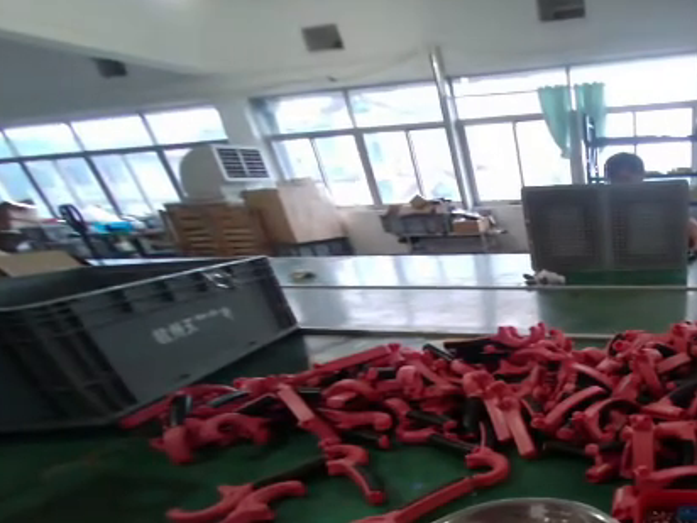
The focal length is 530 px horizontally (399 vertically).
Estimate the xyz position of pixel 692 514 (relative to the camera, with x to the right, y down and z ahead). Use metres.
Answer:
(0.261, 0.271, 0.337)

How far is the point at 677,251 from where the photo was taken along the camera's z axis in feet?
5.994

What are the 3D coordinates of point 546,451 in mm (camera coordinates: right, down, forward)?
(186, 264, 530)

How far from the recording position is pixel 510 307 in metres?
7.428

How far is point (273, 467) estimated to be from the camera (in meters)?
0.689

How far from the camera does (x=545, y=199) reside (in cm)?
195.4

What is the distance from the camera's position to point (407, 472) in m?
0.604

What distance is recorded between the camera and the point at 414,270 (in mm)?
8065

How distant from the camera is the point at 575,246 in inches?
75.82

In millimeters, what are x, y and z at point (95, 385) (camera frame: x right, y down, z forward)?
(-337, 243, 952)

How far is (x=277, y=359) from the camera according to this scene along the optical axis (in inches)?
56.17

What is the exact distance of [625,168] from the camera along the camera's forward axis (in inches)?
94.90
